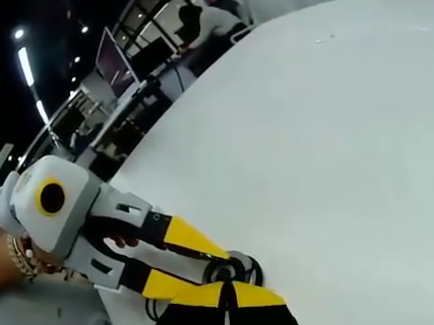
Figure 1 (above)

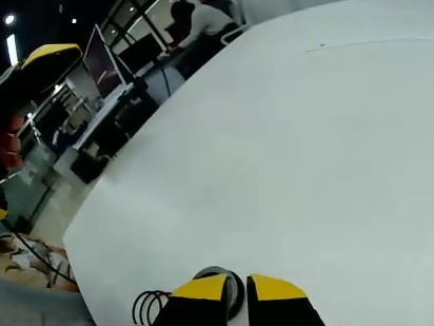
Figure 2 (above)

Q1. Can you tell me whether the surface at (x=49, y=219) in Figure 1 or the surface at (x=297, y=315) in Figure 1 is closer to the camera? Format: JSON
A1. {"estimate": "surface at (x=297, y=315) in Figure 1"}

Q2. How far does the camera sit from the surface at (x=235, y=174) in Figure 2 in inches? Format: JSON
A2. {"estimate_in": 9.5}

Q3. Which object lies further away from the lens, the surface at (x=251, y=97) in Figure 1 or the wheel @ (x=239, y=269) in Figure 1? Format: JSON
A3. {"estimate": "surface at (x=251, y=97) in Figure 1"}

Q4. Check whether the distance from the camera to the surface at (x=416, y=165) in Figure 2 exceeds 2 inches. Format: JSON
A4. {"estimate": true}

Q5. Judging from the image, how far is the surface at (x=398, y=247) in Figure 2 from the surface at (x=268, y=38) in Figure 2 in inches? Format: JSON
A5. {"estimate_in": 27.4}

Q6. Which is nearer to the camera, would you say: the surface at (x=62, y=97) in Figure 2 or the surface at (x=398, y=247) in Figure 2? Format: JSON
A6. {"estimate": "surface at (x=398, y=247) in Figure 2"}

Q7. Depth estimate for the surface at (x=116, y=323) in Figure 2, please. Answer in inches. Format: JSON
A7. {"estimate_in": 7.1}

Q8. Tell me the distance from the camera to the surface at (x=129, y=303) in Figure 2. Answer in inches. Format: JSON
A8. {"estimate_in": 7.6}

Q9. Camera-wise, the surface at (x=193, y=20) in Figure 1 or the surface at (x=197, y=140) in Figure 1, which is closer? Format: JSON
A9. {"estimate": "surface at (x=197, y=140) in Figure 1"}

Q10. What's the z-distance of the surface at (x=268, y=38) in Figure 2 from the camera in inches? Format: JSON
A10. {"estimate_in": 24.5}

